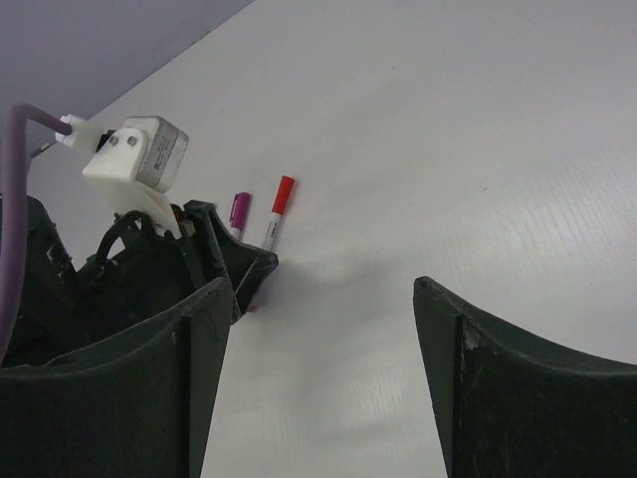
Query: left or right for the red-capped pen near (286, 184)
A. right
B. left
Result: B. left
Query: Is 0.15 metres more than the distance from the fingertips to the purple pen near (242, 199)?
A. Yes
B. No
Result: B. No
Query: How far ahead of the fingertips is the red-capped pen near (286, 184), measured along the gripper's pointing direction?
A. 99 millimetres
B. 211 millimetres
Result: B. 211 millimetres
